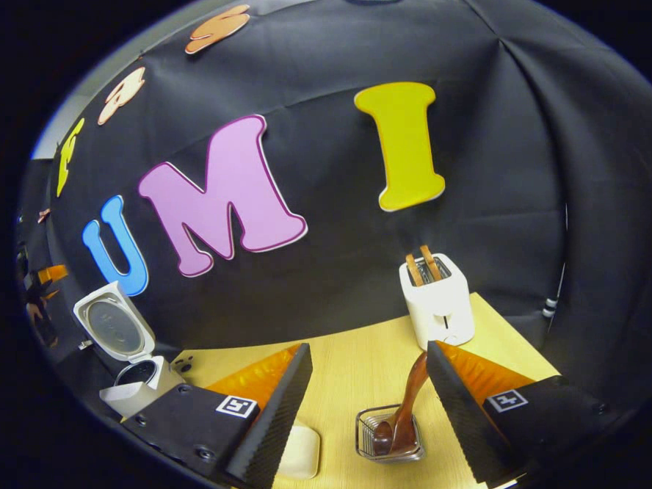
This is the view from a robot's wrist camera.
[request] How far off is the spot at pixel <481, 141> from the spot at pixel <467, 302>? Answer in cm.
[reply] ~38.1 centimetres
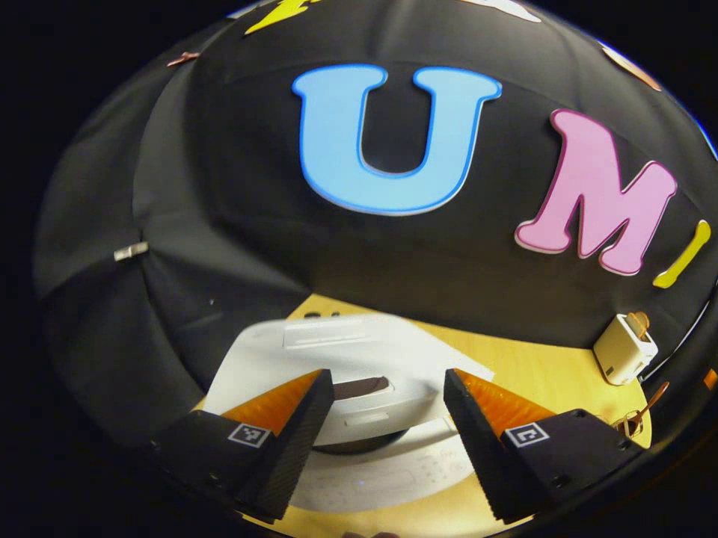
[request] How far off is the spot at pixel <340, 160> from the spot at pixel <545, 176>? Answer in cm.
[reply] ~33.8 centimetres
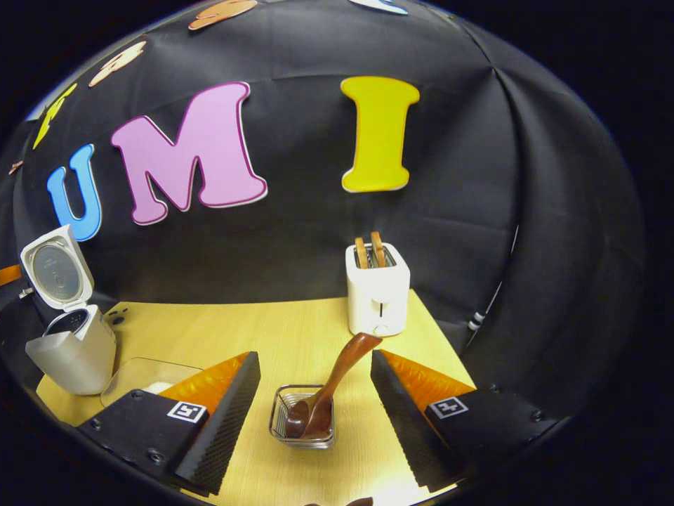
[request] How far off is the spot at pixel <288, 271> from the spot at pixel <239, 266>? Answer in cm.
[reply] ~12.7 centimetres
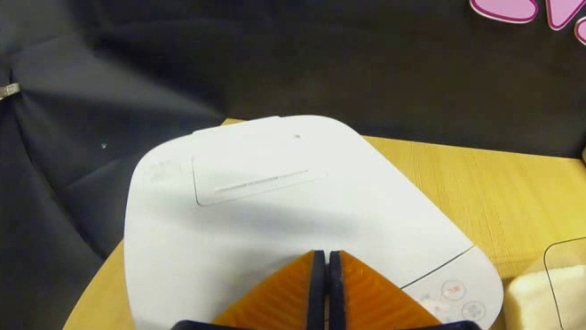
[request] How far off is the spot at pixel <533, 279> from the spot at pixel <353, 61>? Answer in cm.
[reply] ~46.3 centimetres
